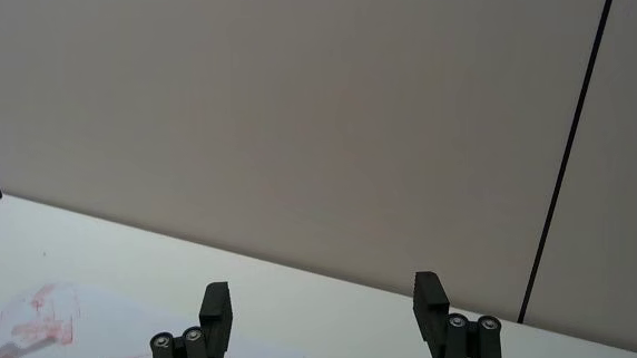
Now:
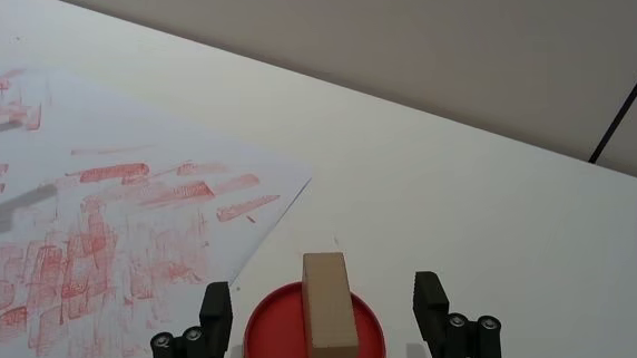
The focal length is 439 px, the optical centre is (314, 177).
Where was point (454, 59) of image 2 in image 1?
[403, 247]
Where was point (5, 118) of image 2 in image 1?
[42, 335]
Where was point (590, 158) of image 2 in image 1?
[518, 319]
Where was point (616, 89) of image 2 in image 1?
[526, 263]
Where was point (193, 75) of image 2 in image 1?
[195, 276]
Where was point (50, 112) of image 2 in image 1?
[81, 324]
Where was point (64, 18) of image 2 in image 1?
[82, 230]
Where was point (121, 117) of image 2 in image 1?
[141, 324]
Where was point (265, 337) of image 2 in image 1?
out of view
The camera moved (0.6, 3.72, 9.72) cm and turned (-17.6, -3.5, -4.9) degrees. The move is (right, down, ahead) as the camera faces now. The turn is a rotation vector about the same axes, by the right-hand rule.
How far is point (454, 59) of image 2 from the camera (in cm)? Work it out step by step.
In image 1: (403, 247)
Lens distortion: small
Without the rotation = (403, 247) rotated by (17.6, 3.5, 4.9) degrees = (430, 120)
Parallax in y = 120 - 59 = 61 px
Pixels from centre = 120 - 177 = -57 px
Depth = (focal length * move down - pixels from centre * move ahead) / parallax = (439 * 3.72 - (-57) * 9.72) / 61 = (1633.08 - (-554.04)) / 61 = 2187.12 / 61 = 35.9 cm
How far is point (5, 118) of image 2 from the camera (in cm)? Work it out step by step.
In image 1: (42, 335)
Lens distortion: small
Without the rotation = (42, 335) rotated by (17.6, 3.5, 4.9) degrees = (84, 171)
Parallax in x = 84 - 5 = 79 px
Pixels from centre = 84 - 314 = -230 px
Depth = (focal length * move right - pixels from centre * move ahead) / parallax = (439 * 0.6 - (-230) * 9.72) / 79 = (263.4 - (-2235.6)) / 79 = 2499 / 79 = 31.6 cm
